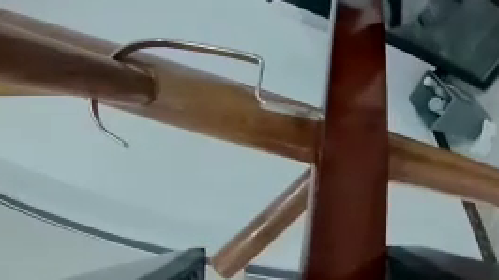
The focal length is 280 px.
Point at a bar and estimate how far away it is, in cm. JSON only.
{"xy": [344, 196], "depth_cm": 10.4}
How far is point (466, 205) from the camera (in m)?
1.043
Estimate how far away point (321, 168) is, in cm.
10.8
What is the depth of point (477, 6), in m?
0.928
